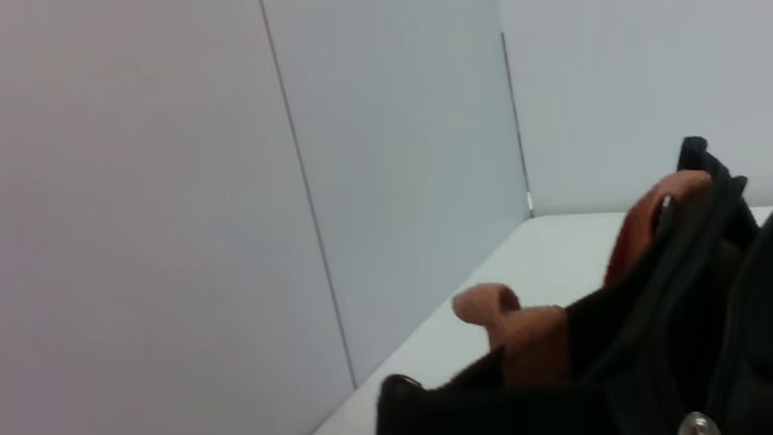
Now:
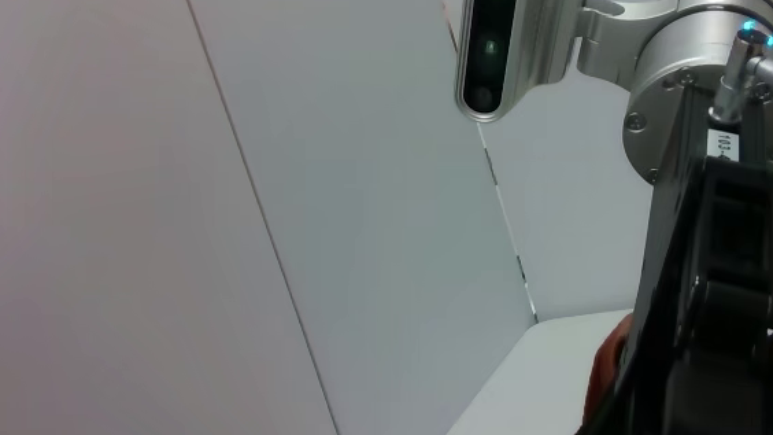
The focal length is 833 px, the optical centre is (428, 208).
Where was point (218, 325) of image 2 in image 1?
[224, 167]
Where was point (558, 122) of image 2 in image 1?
[581, 14]
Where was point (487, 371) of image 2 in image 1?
[478, 256]
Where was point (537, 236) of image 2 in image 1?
[544, 131]
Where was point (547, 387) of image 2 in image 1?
[538, 277]
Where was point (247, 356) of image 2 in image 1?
[250, 202]
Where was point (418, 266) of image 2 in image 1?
[424, 142]
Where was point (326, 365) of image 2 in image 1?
[326, 225]
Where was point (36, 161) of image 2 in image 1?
out of view
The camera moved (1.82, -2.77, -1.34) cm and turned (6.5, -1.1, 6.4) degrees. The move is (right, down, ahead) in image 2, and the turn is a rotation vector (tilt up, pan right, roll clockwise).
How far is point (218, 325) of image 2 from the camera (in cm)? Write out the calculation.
In image 1: (224, 167)
Lens distortion: small
Corrected for the turn = (224, 167) rotated by (-6.5, 1.1, -6.4) degrees = (242, 283)
Disparity in y = 283 − 325 = -42 px
Pixels from centre = 283 − 208 = 75 px
Depth = (focal length × move down − pixels from centre × move ahead) / disparity = (833 × (-2.77) − 75 × (-1.34)) / (-42) = (-2307.41 − (-100.5)) / (-42) = -2206.91 / (-42) = 52.5 cm
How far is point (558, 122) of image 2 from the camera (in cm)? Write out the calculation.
In image 1: (581, 14)
Lens distortion: small
Corrected for the turn = (581, 14) rotated by (-6.5, 1.1, -6.4) degrees = (577, 94)
Disparity in y = 94 − 122 = -28 px
Pixels from centre = 94 − 208 = -114 px
Depth = (focal length × move down − pixels from centre × move ahead) / disparity = (833 × (-2.77) − (-114) × (-1.34)) / (-28) = (-2307.41 − 152.76) / (-28) = -2460.17 / (-28) = 87.9 cm
